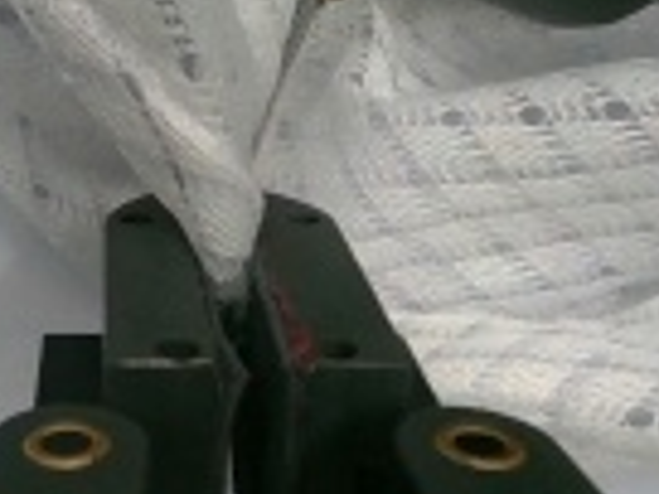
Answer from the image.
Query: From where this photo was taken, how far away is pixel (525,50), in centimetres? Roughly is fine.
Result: 13 centimetres
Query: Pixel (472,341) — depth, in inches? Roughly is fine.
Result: 4 inches
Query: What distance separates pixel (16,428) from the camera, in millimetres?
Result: 63 millimetres
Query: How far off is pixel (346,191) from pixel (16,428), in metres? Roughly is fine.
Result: 0.06 metres
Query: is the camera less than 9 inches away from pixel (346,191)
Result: yep
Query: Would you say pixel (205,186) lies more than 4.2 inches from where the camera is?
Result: nope
